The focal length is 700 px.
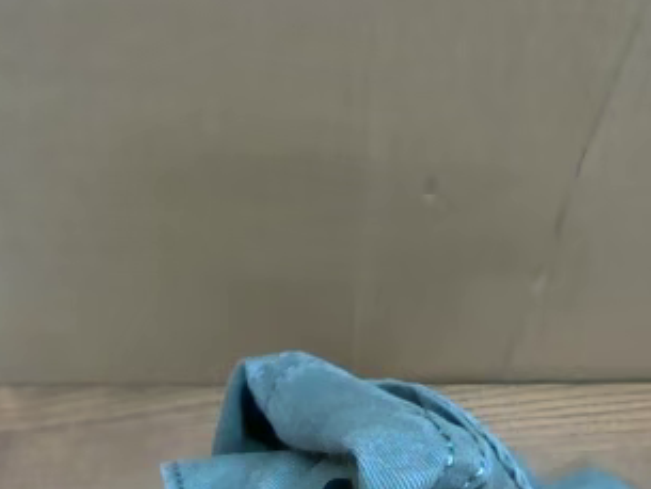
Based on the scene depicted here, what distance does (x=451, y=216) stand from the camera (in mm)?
466

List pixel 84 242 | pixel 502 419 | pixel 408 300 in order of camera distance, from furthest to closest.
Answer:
pixel 502 419, pixel 408 300, pixel 84 242

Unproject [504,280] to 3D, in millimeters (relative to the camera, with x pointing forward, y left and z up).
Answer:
(522, -138, -28)

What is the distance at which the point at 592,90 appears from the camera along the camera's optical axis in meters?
0.390

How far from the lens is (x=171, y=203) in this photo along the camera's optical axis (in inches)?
17.88

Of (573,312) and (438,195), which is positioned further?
(573,312)

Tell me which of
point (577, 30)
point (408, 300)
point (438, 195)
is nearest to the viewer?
point (577, 30)

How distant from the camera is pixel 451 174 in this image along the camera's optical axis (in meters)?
0.437

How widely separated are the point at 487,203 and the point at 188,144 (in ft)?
0.639

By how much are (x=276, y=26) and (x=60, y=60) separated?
0.113m

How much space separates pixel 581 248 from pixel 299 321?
8.81 inches

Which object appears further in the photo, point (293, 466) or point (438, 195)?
point (438, 195)

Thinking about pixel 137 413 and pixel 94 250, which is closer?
pixel 94 250

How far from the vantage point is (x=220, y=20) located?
0.354 m

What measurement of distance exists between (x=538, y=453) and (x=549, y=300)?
0.145 metres

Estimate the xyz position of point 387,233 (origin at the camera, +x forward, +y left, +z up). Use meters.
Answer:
(0.478, -0.044, 0.007)

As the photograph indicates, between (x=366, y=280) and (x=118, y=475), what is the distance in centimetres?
26.3

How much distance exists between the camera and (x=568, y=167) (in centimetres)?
43.4

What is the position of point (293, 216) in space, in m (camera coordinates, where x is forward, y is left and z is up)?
(0.463, 0.020, 0.018)

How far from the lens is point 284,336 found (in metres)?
0.571

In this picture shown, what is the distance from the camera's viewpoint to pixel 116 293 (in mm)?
526

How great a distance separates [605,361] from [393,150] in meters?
0.334

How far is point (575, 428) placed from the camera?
602 mm
